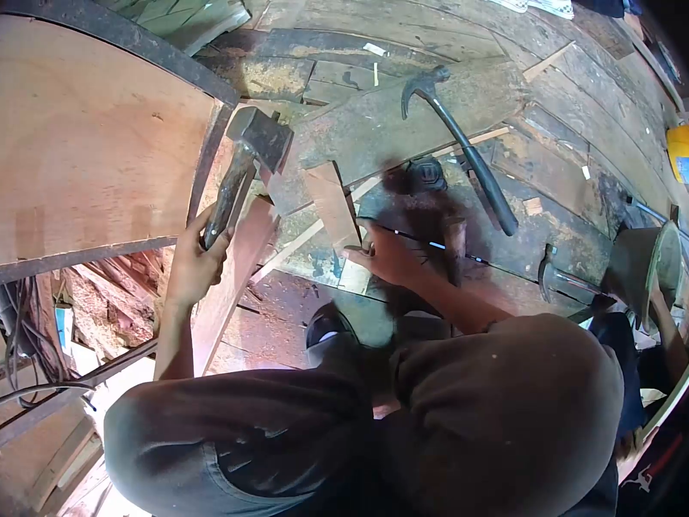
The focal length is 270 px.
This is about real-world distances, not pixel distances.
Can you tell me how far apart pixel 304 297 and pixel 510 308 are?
46.7 centimetres

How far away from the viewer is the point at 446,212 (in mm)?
488

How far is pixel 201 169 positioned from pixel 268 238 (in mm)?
199

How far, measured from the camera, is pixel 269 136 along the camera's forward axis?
0.34 m

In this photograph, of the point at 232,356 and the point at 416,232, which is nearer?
the point at 416,232

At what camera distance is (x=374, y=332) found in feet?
1.79

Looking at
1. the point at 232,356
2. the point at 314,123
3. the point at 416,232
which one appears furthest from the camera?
the point at 232,356

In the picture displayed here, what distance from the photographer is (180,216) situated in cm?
43.1

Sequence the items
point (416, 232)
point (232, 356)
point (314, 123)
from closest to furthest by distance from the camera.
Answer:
point (314, 123), point (416, 232), point (232, 356)

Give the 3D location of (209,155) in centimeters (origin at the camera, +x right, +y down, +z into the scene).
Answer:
(-26.3, -20.8, 44.8)

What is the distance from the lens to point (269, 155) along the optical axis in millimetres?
359

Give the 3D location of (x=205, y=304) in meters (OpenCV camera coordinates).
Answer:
(-0.308, 0.104, 0.529)

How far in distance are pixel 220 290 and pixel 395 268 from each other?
36.4cm

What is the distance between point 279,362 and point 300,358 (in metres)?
0.06

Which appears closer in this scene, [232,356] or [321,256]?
[321,256]

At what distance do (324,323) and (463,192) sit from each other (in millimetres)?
381

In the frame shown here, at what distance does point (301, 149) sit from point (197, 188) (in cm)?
23.1

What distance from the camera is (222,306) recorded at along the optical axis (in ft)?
1.73

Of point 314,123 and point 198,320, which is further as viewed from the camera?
point 198,320

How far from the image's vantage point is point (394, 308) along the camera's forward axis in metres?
0.53

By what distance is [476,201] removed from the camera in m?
0.48

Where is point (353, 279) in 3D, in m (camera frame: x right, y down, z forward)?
(0.019, 0.042, 0.532)

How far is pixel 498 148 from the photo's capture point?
0.46 meters
